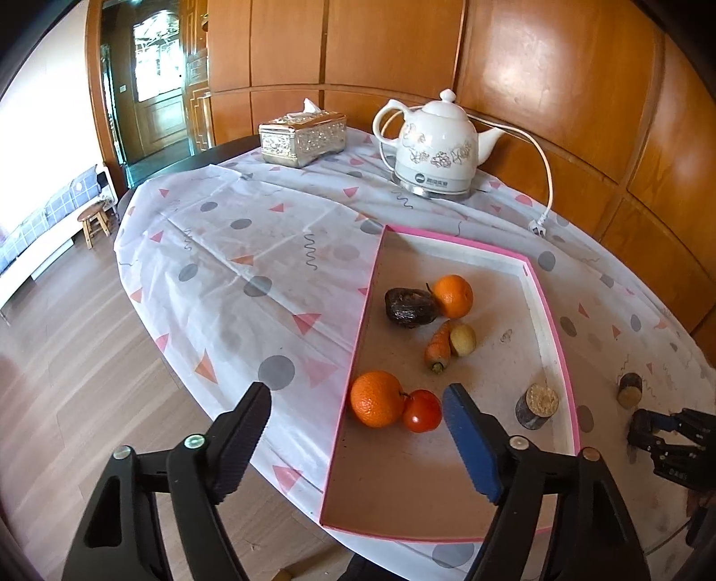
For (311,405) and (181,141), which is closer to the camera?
(311,405)

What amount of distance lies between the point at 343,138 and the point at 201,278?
1.559 feet

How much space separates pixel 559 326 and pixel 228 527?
805 millimetres

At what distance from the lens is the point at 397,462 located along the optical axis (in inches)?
6.60

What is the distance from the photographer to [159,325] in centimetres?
25.1

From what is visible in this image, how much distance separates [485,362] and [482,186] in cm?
41.2

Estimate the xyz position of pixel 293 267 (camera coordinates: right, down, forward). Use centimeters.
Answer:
(-6.8, -4.9, 29.3)

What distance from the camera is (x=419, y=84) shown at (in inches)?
17.09

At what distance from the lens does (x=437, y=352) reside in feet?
0.68

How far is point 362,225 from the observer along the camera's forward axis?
35.5cm

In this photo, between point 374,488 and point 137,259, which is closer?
point 374,488

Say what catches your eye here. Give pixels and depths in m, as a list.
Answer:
- small brown fruit (463, 340): 0.213 m
- red tomato (422, 417): 0.168 m
- cut dark stump (536, 406): 0.173 m
- silver tissue box (302, 136): 0.456 m
- dark fruit (410, 307): 0.222 m
- carrot (439, 345): 0.211 m

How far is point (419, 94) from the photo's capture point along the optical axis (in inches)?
17.82

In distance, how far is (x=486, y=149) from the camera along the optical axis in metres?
0.38

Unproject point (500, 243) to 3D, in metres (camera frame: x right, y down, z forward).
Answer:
(0.206, -0.097, 0.345)

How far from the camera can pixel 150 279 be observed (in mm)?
282

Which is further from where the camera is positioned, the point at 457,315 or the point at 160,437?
the point at 160,437

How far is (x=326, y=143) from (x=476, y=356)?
52.5cm
